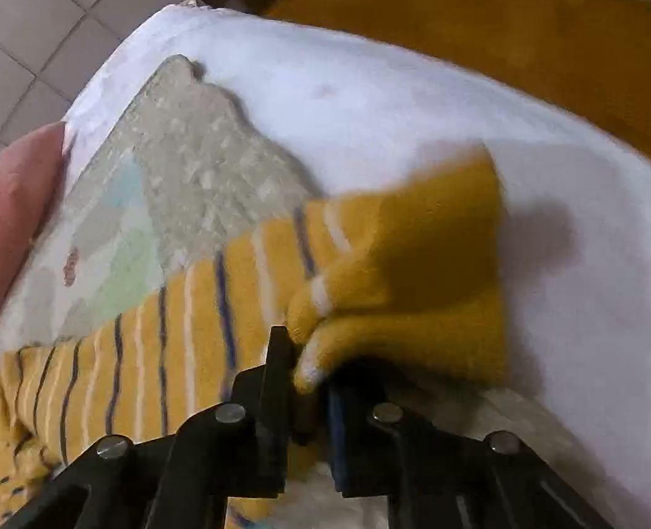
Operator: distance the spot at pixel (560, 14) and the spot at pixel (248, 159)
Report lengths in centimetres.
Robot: 108.1 cm
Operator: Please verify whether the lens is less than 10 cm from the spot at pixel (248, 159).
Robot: no
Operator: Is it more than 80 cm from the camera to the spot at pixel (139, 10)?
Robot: yes
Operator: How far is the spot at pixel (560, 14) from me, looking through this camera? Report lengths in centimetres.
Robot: 73.2 cm
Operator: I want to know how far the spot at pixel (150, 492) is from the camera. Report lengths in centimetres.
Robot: 6.3 cm
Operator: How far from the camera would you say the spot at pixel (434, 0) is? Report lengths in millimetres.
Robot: 1033 mm
